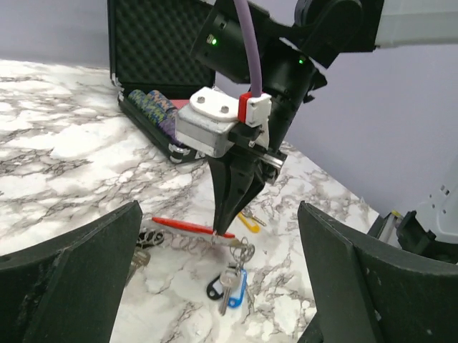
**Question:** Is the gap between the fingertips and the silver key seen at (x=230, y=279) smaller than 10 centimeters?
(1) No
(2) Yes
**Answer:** (1) No

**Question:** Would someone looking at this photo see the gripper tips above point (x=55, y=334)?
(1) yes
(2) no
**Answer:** (1) yes

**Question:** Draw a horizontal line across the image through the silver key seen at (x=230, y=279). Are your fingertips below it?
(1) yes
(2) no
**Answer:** (2) no

